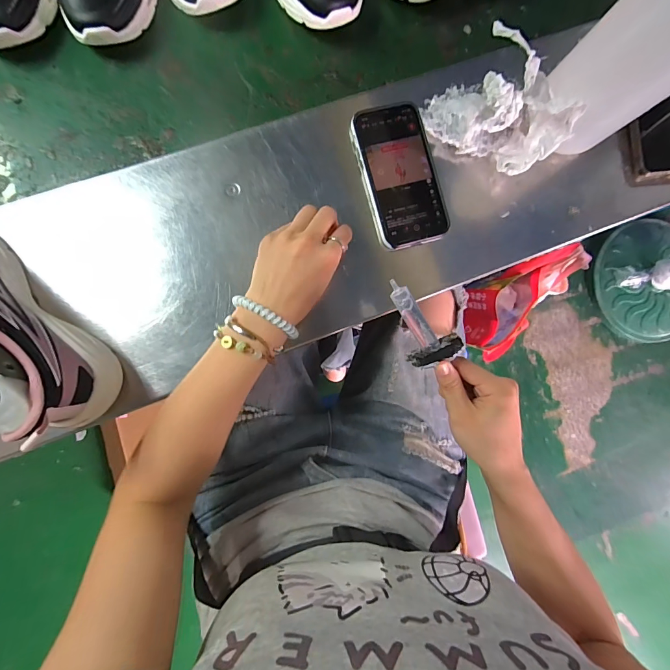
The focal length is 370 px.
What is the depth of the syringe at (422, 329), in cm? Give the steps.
Edges: (390, 281), (463, 348)
Actual size across the view: about 8.8 cm
Size in the image = sqrt((463 - 390)^2 + (348 - 281)^2) = 99 px
Depth = focal length * actual size / size in the image = 370 * 8.8 / 99 = 32.9 cm
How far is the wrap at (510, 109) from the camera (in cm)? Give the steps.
Edges: (523, 37), (432, 143)
Actual size across the view: about 13.9 cm
Size in the image = sqrt((523 - 432)^2 + (143 - 37)^2) = 140 px
Depth = focal length * actual size / size in the image = 370 * 13.9 / 140 = 36.7 cm
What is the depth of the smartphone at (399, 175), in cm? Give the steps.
Edges: (380, 107), (418, 244)
Actual size across the view: about 15.3 cm
Size in the image = sqrt((418 - 380)^2 + (244 - 107)^2) = 142 px
Depth = focal length * actual size / size in the image = 370 * 15.3 / 142 = 39.9 cm
